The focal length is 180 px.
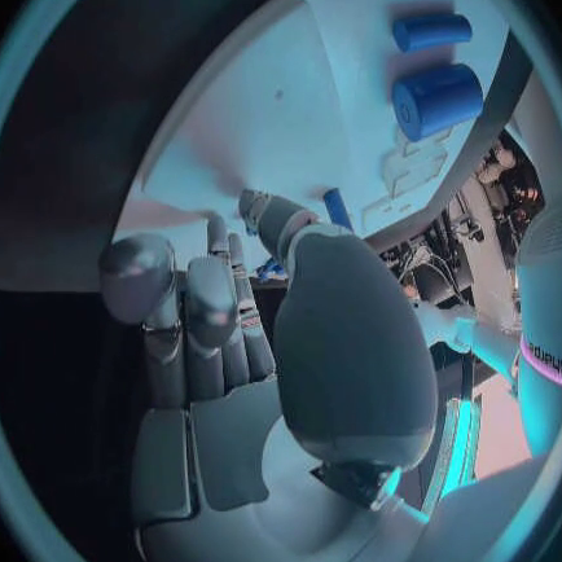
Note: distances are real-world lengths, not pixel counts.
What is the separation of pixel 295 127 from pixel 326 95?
0.078ft

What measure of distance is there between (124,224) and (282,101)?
0.437 feet

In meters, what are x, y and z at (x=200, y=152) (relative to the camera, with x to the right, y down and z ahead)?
(-0.042, -0.054, 0.076)

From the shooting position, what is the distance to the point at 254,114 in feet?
0.229

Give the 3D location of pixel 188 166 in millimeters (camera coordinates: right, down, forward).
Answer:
(-51, -50, 80)

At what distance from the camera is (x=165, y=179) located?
7.9 cm

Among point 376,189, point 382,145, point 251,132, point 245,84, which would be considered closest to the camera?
point 245,84

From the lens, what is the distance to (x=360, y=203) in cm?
20.6

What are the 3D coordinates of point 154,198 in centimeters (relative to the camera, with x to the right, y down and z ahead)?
(-7.8, -4.0, 8.6)

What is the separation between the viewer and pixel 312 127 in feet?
0.298

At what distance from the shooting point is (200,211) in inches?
4.53

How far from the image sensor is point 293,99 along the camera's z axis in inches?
2.77

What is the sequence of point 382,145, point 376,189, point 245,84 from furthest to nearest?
1. point 376,189
2. point 382,145
3. point 245,84

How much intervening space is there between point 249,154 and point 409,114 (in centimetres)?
10.2

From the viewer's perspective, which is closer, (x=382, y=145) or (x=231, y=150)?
(x=231, y=150)

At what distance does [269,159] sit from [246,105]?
3.9 cm

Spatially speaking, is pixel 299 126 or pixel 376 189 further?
pixel 376 189

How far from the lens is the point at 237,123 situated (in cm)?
7.1

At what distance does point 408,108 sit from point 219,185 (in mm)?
127

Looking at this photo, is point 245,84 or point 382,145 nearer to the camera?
point 245,84

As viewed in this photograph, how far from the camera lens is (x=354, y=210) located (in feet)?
0.712

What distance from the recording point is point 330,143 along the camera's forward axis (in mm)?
106

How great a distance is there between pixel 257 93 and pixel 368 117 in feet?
0.266
